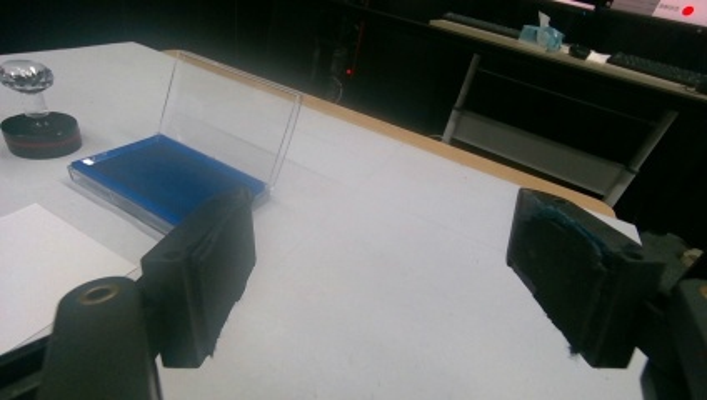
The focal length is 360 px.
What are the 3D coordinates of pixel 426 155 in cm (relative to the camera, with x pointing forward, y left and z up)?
(46.0, -9.3, 5.6)

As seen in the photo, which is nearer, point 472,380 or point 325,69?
point 472,380

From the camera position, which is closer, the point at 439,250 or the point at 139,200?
the point at 139,200

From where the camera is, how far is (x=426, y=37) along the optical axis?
1108mm

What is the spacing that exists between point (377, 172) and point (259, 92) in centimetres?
15.2

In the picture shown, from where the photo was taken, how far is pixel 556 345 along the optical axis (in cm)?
24.4

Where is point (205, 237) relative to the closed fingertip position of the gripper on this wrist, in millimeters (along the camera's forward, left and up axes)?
(-42, 37, -1)

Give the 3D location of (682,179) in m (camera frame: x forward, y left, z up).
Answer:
(1.476, -1.354, 0.085)

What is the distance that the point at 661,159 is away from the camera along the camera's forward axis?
1466 mm

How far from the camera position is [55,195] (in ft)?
0.91

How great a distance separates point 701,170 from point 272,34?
1.81 meters

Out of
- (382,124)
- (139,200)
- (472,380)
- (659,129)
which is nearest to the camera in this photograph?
(472,380)

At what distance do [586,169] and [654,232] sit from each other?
1.526 feet

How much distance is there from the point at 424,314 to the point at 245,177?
0.18m

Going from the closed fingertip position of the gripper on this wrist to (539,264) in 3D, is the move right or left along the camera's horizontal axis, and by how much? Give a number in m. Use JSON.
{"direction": "right", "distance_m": 0.036}

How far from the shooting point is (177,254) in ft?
0.21

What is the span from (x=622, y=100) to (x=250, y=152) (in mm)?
1594

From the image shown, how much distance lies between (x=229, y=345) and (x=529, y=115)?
1.65 meters

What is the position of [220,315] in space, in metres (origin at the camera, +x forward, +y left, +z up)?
(0.074, 0.027, -0.024)

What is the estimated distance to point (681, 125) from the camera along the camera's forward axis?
1.40 meters

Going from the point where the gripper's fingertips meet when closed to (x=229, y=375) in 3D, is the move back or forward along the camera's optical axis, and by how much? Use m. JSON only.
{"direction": "forward", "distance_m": 0.075}

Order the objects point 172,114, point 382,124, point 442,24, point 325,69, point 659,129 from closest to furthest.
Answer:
point 172,114
point 382,124
point 442,24
point 659,129
point 325,69

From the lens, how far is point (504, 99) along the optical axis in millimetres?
1568

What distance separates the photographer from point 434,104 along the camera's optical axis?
173.4 cm

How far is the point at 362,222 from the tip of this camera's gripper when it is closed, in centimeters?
20.8

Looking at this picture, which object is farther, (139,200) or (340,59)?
(340,59)

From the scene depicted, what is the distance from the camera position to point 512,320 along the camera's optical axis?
0.840 feet
